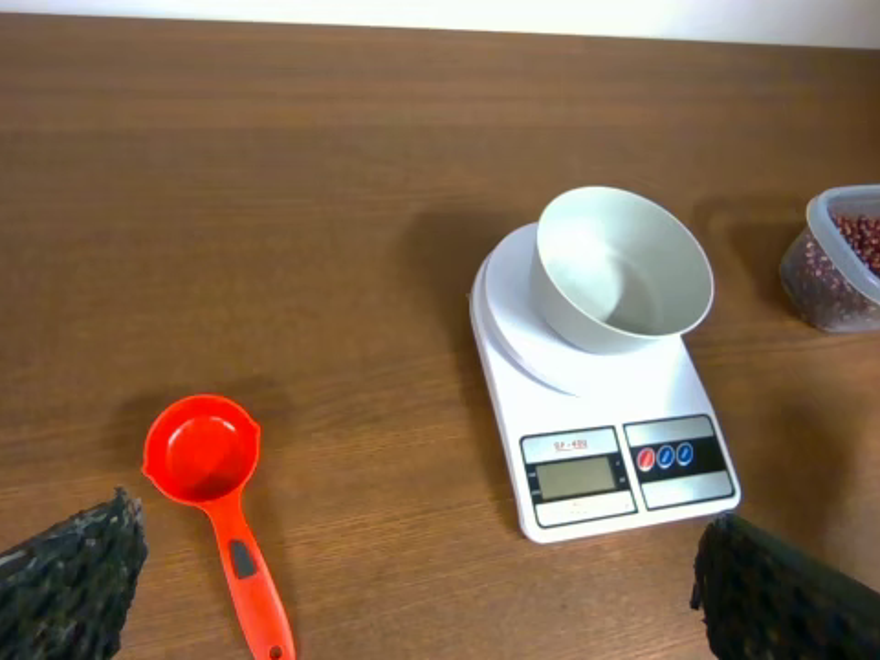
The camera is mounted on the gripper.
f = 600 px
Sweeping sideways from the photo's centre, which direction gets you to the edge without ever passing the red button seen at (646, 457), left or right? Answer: left
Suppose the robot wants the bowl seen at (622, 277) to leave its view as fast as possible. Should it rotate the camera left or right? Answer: left
